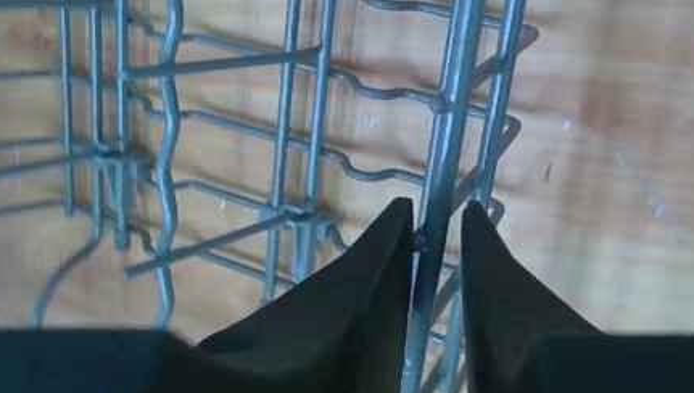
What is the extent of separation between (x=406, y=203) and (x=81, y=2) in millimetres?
195

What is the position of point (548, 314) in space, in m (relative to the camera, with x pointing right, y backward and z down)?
(0.025, -0.084, 0.014)

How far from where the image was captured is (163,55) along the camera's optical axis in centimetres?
27.3

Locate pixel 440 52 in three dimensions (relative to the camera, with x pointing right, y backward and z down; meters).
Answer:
(0.031, -0.222, -0.047)

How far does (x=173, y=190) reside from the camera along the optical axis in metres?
0.291

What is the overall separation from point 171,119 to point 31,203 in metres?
0.094

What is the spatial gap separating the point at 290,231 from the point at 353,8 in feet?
0.297

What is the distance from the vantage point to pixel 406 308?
0.451 feet

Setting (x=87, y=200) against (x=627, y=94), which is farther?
(x=87, y=200)

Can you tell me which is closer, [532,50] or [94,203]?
[532,50]

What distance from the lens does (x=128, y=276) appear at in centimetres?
32.0

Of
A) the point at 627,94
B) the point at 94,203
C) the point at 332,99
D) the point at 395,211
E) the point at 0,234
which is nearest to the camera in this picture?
the point at 395,211

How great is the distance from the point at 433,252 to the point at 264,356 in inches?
2.76

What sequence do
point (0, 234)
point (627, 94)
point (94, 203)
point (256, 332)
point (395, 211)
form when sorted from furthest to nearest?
point (0, 234) → point (94, 203) → point (627, 94) → point (395, 211) → point (256, 332)

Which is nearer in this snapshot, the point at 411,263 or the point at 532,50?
the point at 411,263

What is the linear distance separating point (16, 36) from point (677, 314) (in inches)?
10.93

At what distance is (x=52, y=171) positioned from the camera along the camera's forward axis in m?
0.321

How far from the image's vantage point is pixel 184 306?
1.039 ft

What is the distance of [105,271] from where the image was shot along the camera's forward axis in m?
0.331

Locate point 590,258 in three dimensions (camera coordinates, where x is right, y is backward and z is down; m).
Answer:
(0.081, -0.224, 0.021)

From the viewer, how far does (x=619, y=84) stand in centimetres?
20.0

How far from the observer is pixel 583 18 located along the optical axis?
19.7 cm

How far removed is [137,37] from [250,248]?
9.2cm
